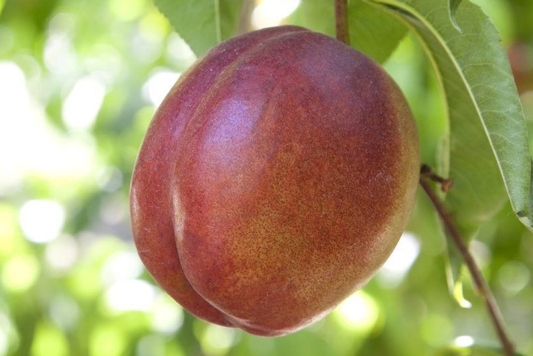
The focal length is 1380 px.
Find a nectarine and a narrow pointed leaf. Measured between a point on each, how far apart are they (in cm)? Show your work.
Nectarine: at (275, 180), depth ≈ 29.1 cm
Narrow pointed leaf: at (473, 104), depth ≈ 31.7 cm
Gap in the image plane ≈ 4.9 cm
Depth gap = 31.7 - 29.1 = 2.6 cm
Distance = sqrt(gap in the image plane^2 + depth gap^2) = sqrt(4.9^2 + 2.6^2) = 5.5 cm
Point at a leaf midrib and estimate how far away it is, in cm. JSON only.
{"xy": [455, 65], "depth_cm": 31.5}
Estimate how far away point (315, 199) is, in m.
0.293
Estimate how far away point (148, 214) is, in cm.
31.8
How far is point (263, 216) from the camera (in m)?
0.292
